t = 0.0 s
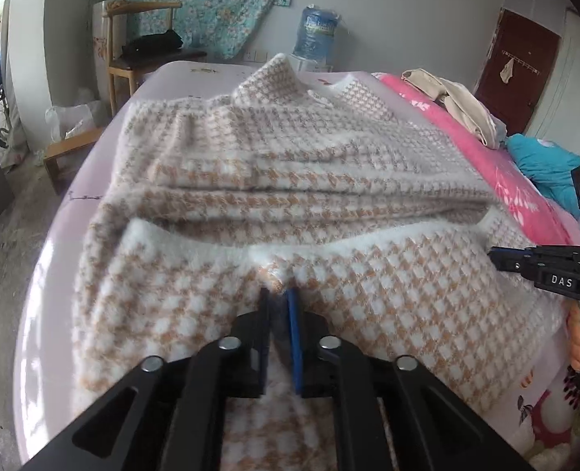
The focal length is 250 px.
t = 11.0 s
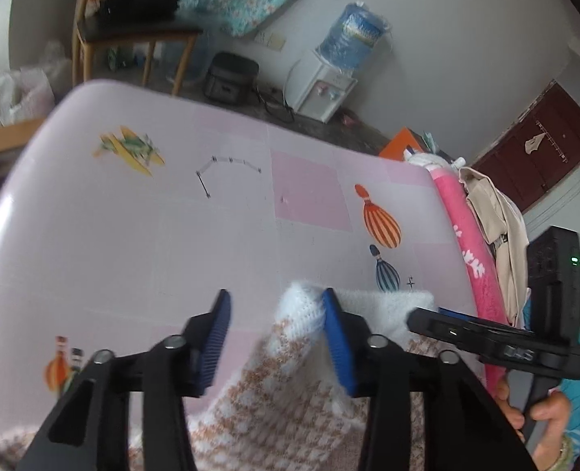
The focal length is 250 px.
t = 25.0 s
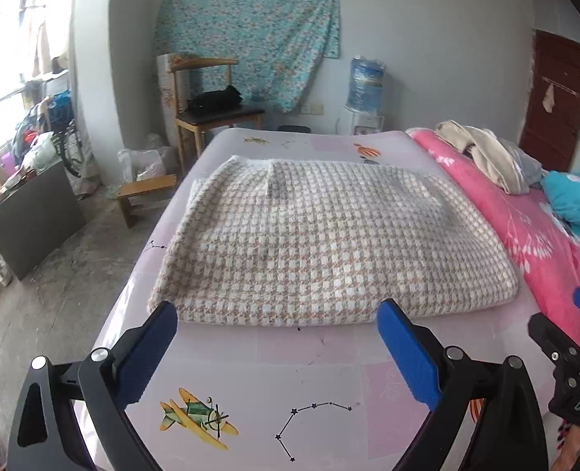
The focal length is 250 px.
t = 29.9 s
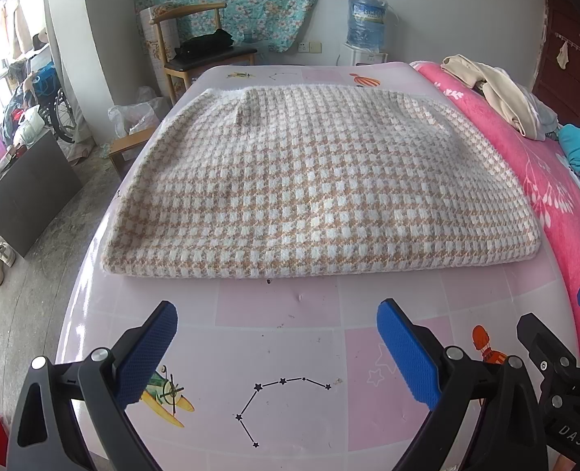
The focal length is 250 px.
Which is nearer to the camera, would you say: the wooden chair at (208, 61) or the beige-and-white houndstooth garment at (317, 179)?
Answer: the beige-and-white houndstooth garment
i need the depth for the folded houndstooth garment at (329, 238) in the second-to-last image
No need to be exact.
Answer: 0.28 m
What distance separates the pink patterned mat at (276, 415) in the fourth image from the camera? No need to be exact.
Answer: 0.14 m
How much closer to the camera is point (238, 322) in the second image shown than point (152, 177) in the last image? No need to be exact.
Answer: 0.06 m
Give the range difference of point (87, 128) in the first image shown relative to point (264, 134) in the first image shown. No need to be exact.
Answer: 0.65 m
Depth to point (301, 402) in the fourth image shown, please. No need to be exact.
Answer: 0.15 m
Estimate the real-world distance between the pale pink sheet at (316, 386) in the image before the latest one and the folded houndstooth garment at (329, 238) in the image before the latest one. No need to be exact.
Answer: 0.16 m
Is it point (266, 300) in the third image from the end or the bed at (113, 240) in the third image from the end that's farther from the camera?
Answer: point (266, 300) in the third image from the end
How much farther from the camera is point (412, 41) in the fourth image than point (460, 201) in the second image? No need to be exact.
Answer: 0.94 m
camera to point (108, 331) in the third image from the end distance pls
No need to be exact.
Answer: 0.12 m
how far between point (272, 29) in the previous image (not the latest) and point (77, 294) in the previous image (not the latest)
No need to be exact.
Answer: 1.98 m
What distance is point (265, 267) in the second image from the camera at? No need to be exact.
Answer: 0.20 m
